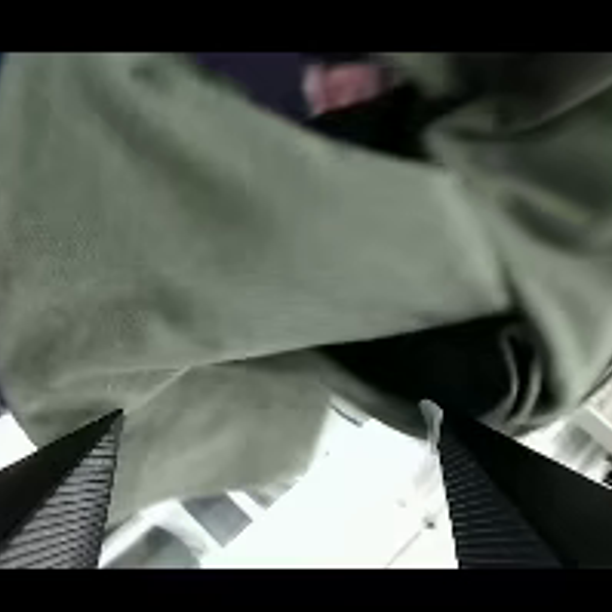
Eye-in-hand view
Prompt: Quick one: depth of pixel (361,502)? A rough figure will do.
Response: 34 cm.

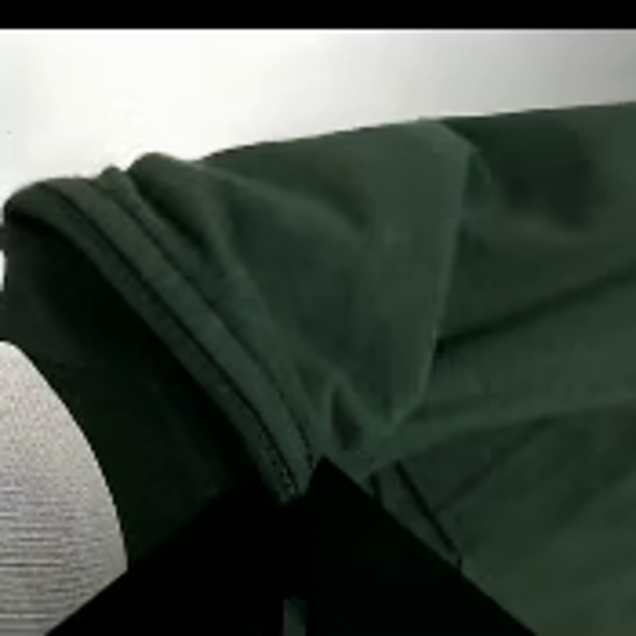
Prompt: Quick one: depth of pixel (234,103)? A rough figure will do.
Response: 20 cm.

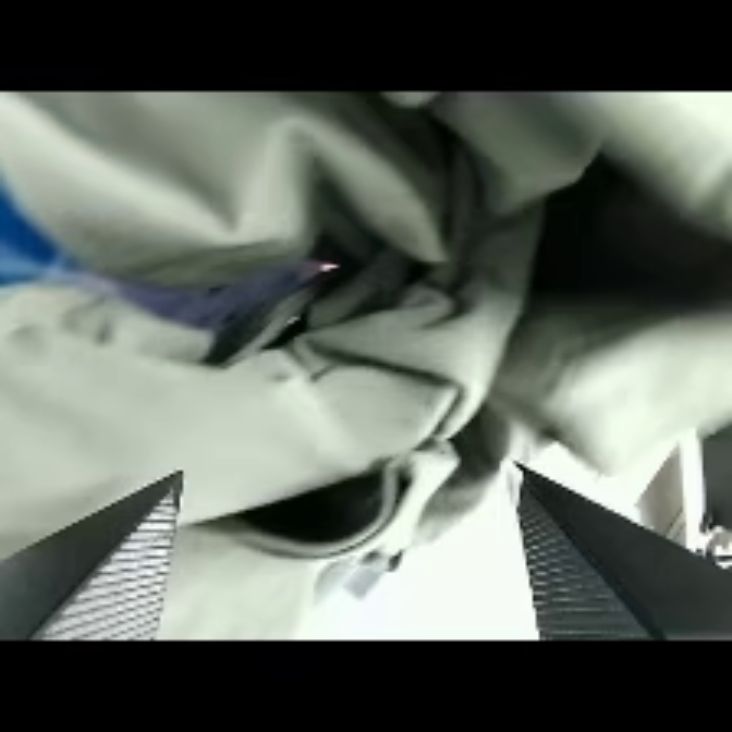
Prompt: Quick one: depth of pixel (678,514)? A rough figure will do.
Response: 59 cm.

